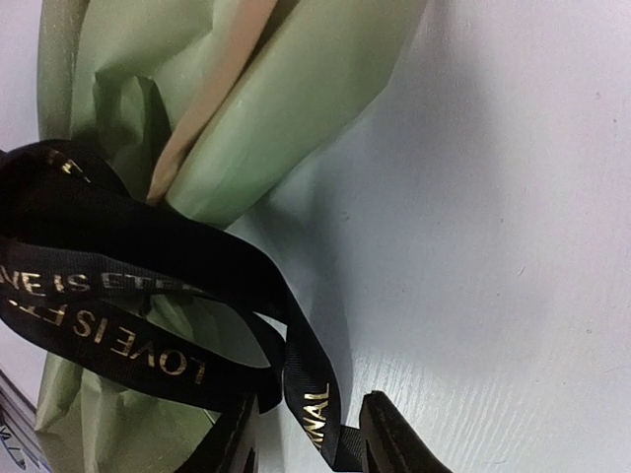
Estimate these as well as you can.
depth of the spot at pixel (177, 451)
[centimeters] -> Looks like 11.3 cm.
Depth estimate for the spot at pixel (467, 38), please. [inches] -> I'd say 4.6 in.
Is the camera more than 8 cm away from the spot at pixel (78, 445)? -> yes
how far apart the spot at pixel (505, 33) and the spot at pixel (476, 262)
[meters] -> Straight line: 0.100 m.
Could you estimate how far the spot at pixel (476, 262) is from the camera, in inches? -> The camera is 4.8 in from the spot at pixel (476, 262).
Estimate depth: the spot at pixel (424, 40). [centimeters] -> It's about 12.2 cm away.
